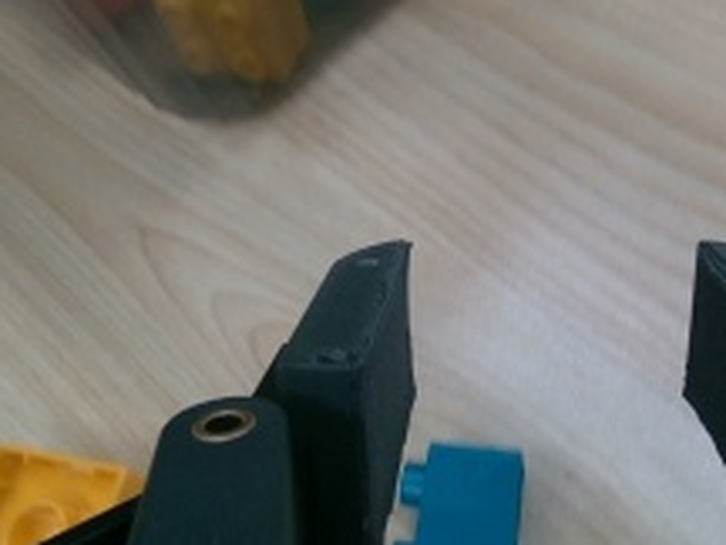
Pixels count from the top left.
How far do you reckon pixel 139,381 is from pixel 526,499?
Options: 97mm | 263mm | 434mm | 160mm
97mm
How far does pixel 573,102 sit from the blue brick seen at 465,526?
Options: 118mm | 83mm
118mm
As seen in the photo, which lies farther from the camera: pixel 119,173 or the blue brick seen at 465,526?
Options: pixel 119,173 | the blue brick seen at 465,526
pixel 119,173
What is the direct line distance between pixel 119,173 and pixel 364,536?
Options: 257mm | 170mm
170mm
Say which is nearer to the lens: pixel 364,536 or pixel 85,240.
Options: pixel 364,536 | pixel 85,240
pixel 364,536
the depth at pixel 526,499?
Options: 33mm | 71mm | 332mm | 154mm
154mm
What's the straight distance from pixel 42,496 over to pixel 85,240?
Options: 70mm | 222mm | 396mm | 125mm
70mm
